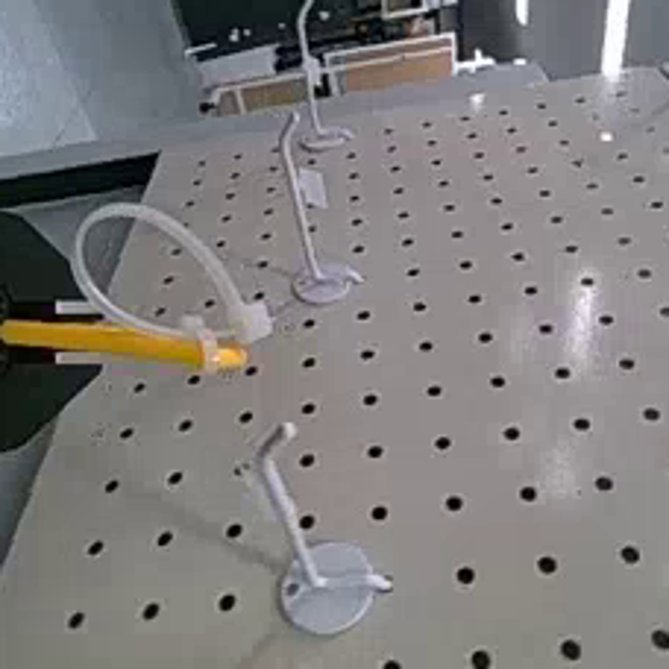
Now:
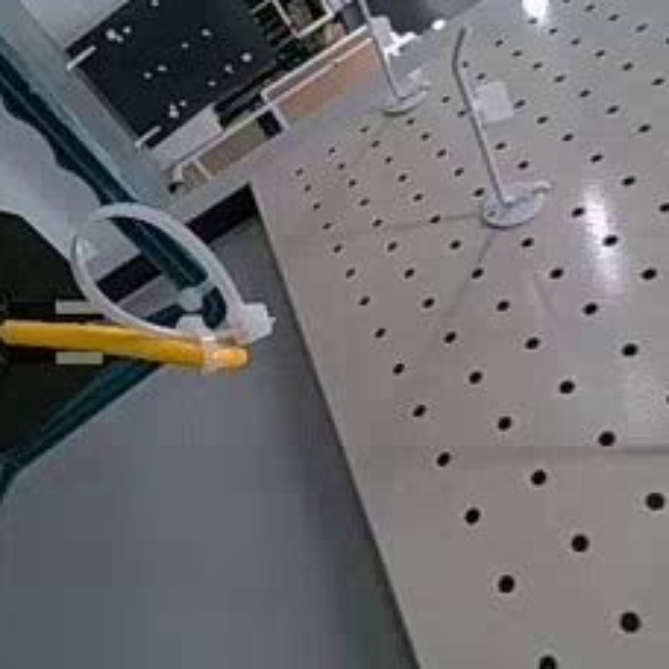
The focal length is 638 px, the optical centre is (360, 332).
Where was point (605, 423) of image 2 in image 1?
[243, 517]
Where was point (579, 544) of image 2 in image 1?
[150, 612]
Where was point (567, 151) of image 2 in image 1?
[397, 254]
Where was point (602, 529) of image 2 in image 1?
[174, 608]
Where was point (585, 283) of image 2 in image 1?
[321, 383]
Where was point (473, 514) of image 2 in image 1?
[97, 547]
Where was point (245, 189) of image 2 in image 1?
[152, 157]
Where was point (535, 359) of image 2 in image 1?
[237, 433]
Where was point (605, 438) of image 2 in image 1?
[234, 530]
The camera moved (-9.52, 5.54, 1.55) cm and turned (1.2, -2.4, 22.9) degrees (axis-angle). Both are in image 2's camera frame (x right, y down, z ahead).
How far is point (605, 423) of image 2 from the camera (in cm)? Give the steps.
In image 1: (243, 517)
Lens distortion: small
Without the rotation = (243, 517) rotated by (-1.2, 2.4, -22.9) degrees = (353, 556)
Parallax in x = 353 - 605 = -252 px
Pixels from centre = 353 - 360 = -7 px
Depth = (focal length * move right - pixels from centre * move ahead) / parallax = (638 * (-9.52) - (-7) * 1.55) / (-252) = (-6073.76 - (-10.85)) / (-252) = -6062.91 / (-252) = 24.1 cm
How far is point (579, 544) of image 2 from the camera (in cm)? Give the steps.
In image 1: (150, 612)
Lens distortion: small
Without the rotation = (150, 612) rotated by (-1.2, 2.4, -22.9) degrees = (304, 680)
Parallax in x = 304 - 579 = -275 px
Pixels from centre = 304 - 360 = -56 px
Depth = (focal length * move right - pixels from centre * move ahead) / parallax = (638 * (-9.52) - (-56) * 1.55) / (-275) = (-6073.76 - (-86.8)) / (-275) = -5986.96 / (-275) = 21.8 cm
